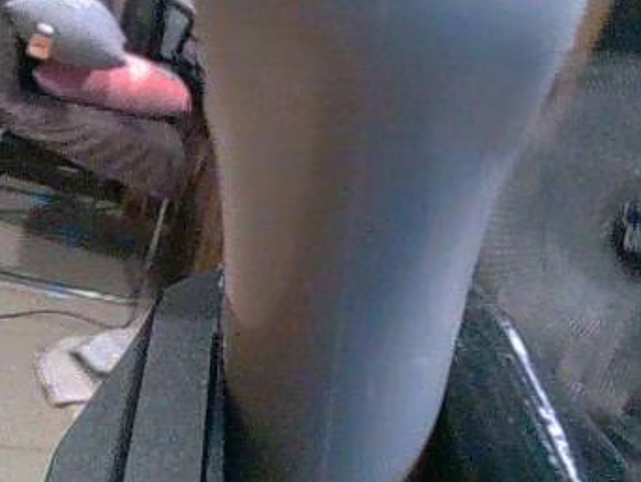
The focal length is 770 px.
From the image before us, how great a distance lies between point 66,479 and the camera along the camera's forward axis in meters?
0.063

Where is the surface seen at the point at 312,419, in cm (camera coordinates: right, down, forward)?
(-0.1, 1.5, 6.5)

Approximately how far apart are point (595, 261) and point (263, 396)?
2.952 feet

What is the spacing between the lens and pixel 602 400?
3.150 feet

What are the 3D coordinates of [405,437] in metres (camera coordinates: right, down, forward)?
(0.007, 0.017, 0.068)

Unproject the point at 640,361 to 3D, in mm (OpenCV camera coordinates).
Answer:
(387, 146, 965)

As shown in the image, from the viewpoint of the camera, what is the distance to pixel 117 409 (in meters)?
0.067

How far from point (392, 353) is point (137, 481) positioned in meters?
0.023

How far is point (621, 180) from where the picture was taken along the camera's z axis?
2.970 ft

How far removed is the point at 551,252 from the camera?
0.899 metres

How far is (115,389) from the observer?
6.9 centimetres

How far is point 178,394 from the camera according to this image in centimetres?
6.7

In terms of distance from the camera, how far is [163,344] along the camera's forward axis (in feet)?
0.237

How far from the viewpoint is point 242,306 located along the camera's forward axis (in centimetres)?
6.6
